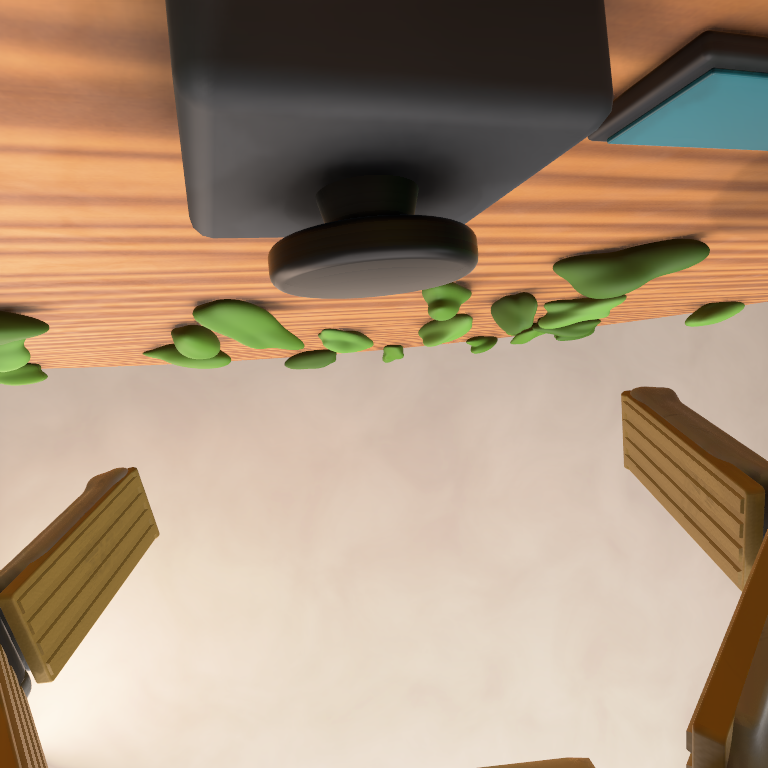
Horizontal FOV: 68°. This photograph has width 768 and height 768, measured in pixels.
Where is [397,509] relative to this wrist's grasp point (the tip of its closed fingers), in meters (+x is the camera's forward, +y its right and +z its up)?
(1.776, 0.048, -0.409)

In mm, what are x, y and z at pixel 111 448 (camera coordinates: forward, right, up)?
(1691, -818, -194)

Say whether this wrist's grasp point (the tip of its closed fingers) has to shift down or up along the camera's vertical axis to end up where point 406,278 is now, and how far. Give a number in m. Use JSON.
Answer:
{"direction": "up", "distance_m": 0.058}

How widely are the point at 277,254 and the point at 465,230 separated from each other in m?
0.054

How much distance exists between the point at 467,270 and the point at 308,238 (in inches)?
2.06

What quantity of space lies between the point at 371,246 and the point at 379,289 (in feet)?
0.155

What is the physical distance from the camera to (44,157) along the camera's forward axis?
0.755ft

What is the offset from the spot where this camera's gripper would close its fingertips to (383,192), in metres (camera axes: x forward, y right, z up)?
(-0.005, 0.001, 0.081)

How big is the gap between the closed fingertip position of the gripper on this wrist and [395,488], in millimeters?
1808

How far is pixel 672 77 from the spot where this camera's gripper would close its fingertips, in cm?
16.9

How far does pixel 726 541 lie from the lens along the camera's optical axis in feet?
0.381

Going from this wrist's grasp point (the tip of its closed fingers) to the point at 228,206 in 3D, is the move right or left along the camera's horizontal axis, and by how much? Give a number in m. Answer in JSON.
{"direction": "left", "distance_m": 0.048}

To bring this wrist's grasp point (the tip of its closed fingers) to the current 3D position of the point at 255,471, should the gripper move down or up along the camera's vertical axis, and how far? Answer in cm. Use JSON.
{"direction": "down", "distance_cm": 25.7}

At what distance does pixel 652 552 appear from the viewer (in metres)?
2.252

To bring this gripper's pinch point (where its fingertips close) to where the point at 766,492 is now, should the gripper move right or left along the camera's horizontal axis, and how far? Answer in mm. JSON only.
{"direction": "right", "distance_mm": 78}

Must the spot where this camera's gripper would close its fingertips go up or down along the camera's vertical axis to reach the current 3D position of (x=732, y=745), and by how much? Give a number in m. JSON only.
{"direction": "down", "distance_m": 0.018}

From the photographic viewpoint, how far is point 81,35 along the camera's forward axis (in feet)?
0.521

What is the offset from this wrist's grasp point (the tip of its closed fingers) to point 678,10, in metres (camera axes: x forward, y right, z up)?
(0.003, 0.092, 0.139)

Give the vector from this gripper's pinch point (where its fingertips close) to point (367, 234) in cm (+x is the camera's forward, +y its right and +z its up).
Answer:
(-2.4, -0.3, 6.3)

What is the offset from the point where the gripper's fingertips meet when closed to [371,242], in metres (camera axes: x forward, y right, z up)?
(-0.024, -0.002, 0.061)
